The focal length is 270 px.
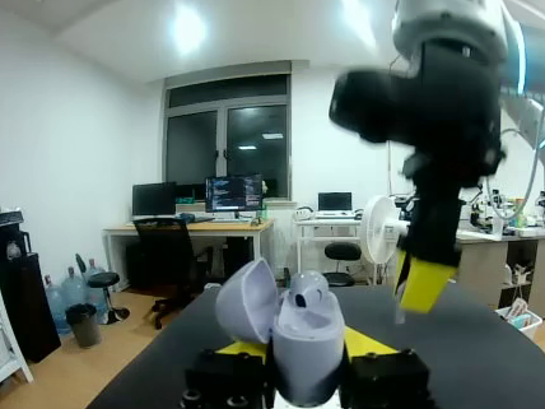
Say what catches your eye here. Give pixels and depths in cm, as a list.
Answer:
- case (310, 338): 7.8 cm

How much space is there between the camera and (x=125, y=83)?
2.63m

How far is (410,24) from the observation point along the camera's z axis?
0.14 metres

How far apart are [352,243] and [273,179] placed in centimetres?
135.5

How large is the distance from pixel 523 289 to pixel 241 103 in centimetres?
328.9

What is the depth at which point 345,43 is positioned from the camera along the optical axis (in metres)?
2.34

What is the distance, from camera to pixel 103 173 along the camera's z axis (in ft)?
7.89

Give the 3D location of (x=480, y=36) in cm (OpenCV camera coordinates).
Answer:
(13.3, -12.1, 11.3)

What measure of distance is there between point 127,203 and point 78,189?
2.556ft

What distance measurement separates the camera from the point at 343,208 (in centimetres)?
258.0

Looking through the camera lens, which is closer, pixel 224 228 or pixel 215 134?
pixel 224 228

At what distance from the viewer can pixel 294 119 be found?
9.461 feet

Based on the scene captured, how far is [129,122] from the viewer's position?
2.77 metres

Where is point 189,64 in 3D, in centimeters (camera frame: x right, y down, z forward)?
(-100.8, -163.5, 272.3)

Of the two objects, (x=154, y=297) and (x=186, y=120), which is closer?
(x=154, y=297)

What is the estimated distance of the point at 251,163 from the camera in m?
3.07

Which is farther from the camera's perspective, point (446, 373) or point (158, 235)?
point (158, 235)

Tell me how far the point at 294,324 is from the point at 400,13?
8.38 inches
